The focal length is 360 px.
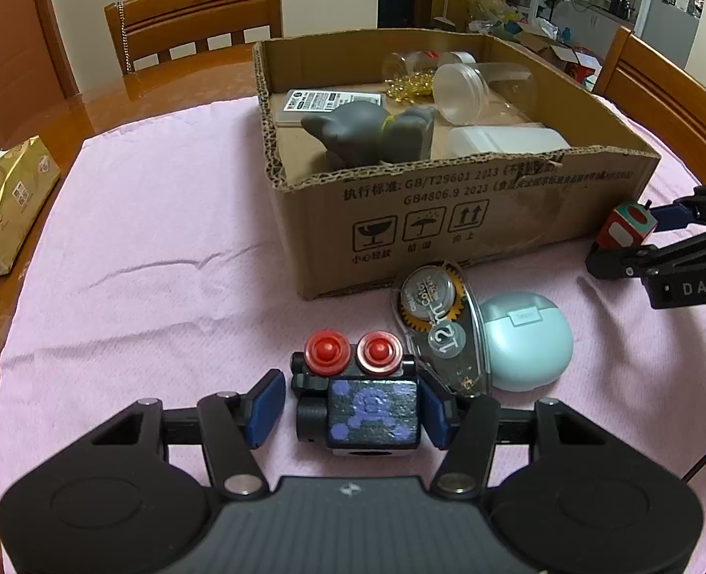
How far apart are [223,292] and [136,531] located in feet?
0.533

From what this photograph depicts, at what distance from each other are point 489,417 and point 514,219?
127 millimetres

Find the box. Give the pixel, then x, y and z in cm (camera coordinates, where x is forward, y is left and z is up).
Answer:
[451, 209], at (16.1, -4.6, 3.6)

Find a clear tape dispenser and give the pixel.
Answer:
[439,325]

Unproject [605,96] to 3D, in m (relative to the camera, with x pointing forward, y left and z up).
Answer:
(0.483, -0.473, 0.358)

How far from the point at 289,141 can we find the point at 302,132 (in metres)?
0.016

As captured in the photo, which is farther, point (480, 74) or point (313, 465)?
point (480, 74)

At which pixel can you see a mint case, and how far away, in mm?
[524,345], 153 mm

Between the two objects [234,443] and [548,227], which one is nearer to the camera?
[234,443]

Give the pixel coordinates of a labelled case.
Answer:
[330,104]

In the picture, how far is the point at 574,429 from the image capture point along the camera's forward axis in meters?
0.076

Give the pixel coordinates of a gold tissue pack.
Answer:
(5, 204)

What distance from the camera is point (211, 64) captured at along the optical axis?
0.423 m

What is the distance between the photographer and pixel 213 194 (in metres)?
0.242

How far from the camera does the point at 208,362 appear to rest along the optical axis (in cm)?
16.9

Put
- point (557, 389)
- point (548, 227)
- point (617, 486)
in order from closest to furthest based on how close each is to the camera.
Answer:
point (617, 486) → point (557, 389) → point (548, 227)

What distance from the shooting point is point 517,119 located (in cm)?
29.6

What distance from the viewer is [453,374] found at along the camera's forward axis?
0.147 m

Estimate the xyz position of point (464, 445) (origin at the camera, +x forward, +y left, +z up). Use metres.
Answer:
(0.074, -0.025, -0.036)

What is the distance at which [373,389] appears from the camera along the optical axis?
5.27 inches

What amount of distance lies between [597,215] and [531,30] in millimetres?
3502

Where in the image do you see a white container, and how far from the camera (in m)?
(505, 141), 0.191 m

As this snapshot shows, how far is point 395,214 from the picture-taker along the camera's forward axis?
15.4cm
